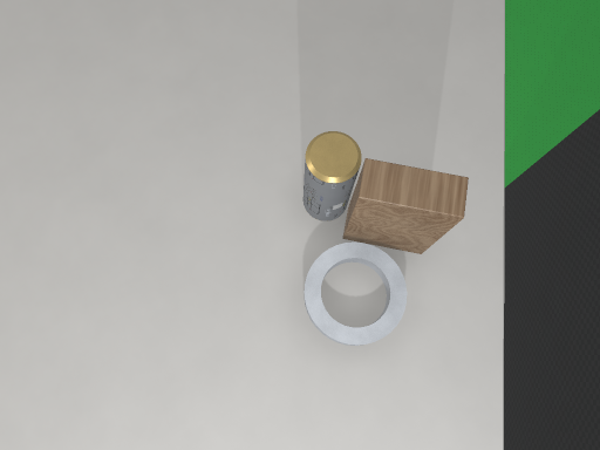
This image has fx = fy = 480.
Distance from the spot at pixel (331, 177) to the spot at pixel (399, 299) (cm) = 17 cm
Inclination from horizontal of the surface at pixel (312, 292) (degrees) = 0°
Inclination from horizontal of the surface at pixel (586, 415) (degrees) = 90°
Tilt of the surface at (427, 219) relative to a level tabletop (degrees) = 90°
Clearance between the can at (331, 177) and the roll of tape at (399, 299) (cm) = 3 cm
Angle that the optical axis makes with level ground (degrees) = 74°
